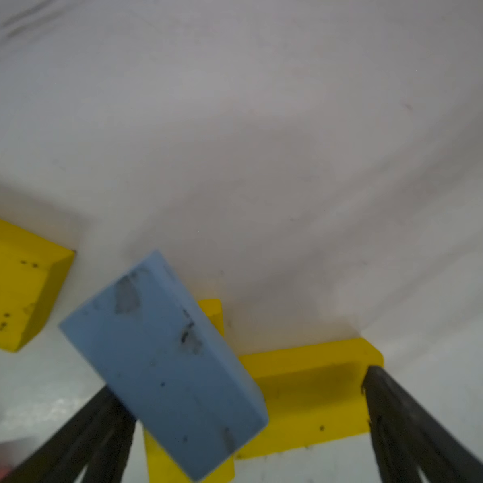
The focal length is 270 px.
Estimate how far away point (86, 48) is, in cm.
8.9
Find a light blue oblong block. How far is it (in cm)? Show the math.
Location: (142, 331)
Edge pixels: (107, 287), (232, 454)
Size in the image = sqrt((232 - 107)^2 + (454 - 287)^2) = 209 px
True size ≈ 5.4 cm
Distance from the camera = focal length * true size / size in the image = 270 * 5.4 / 209 = 7.0 cm
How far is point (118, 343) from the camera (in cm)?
6.7
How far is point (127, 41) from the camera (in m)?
0.091
